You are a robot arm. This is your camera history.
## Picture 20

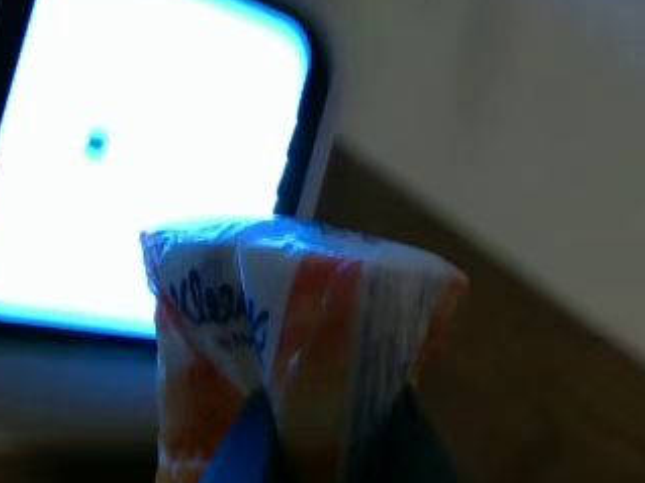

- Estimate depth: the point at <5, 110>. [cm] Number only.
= 11.7
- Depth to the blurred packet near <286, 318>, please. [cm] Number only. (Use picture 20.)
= 8.2
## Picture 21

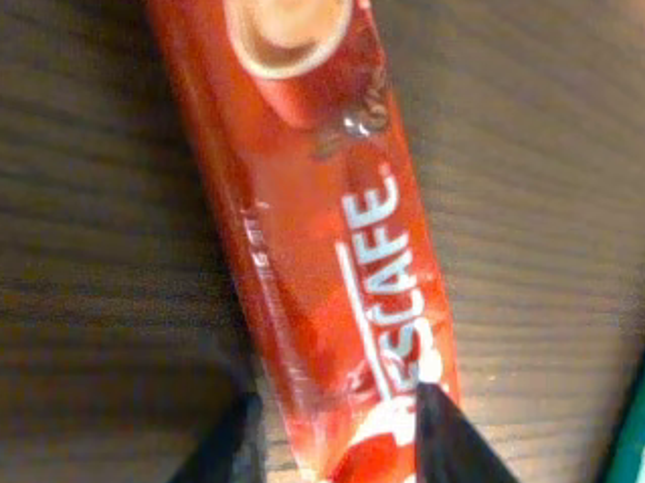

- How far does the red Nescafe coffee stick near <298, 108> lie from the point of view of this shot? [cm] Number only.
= 7.2
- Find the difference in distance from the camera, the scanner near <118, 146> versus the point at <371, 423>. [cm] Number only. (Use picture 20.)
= 5.1
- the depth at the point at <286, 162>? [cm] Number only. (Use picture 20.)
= 15.4
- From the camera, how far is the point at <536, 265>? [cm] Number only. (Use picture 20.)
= 32.5
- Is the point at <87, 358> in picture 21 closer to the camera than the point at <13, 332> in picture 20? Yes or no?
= Yes.
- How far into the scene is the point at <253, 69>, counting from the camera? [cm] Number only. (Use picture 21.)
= 6.9
